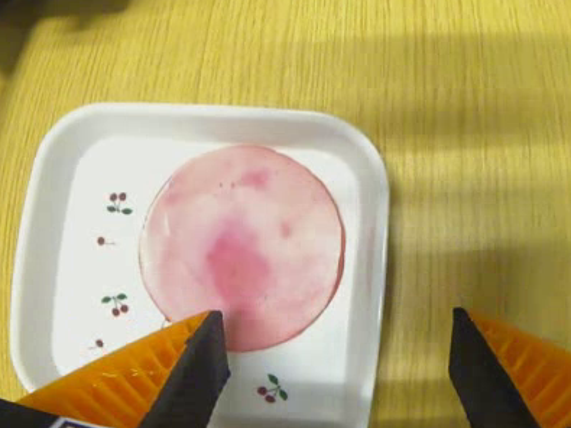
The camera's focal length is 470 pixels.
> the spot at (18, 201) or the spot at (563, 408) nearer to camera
The spot at (563, 408).
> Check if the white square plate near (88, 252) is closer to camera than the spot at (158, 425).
No.
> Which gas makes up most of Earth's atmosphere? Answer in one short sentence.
Nitrogen makes up most of Earth's atmosphere.
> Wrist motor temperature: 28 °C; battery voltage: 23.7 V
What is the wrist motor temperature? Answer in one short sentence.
The wrist motor temperature is 28 °C.
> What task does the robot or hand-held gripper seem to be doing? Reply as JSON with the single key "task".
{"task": "handling a round pink slice that looks like ham on a tray"}
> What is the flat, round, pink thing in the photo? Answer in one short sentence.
It looks like a slice of ham or similar deli meat.
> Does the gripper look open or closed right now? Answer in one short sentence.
The gripper is open, with a wide gap between its fingers.
